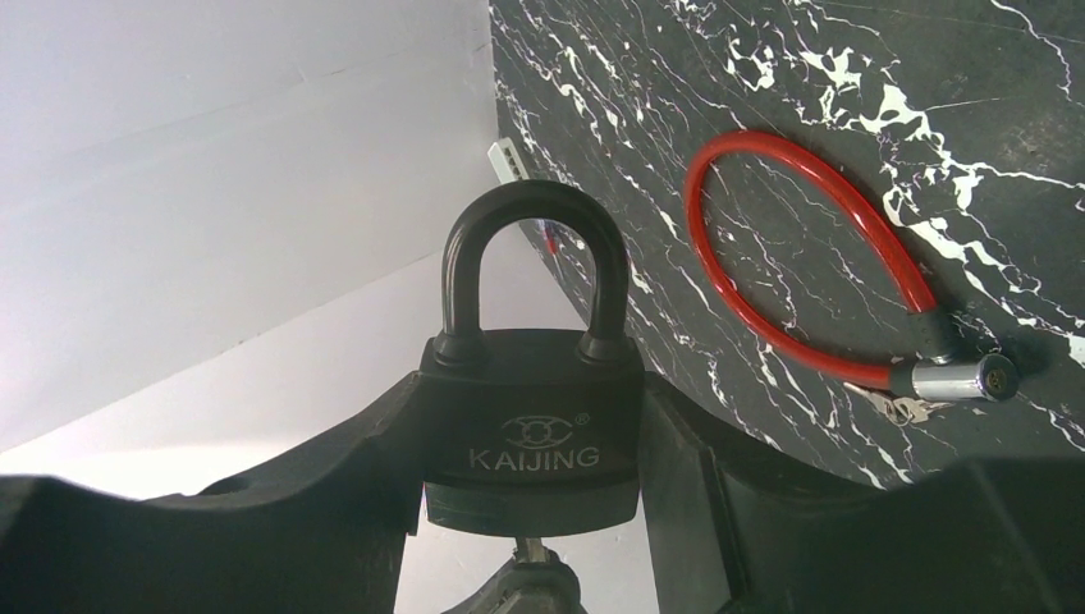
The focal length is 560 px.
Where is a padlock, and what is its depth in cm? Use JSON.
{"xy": [529, 390], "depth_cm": 12.8}
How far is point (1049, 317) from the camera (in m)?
0.248
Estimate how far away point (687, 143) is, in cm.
42.9
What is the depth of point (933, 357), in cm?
29.4
